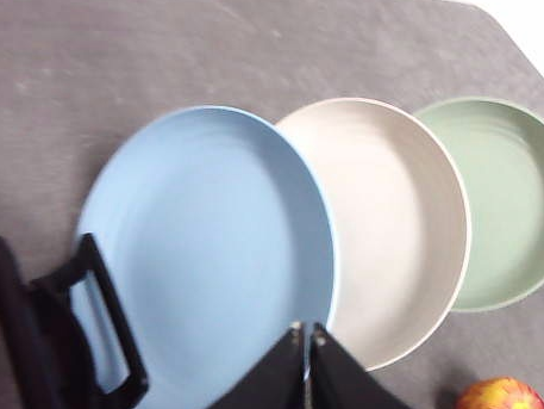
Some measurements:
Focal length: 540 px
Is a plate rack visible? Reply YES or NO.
NO

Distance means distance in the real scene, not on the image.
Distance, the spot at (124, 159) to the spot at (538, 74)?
Best guess: 86.6 centimetres.

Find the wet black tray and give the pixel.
I can't spot any wet black tray.

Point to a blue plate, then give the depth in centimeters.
(210, 258), 35.2 centimetres

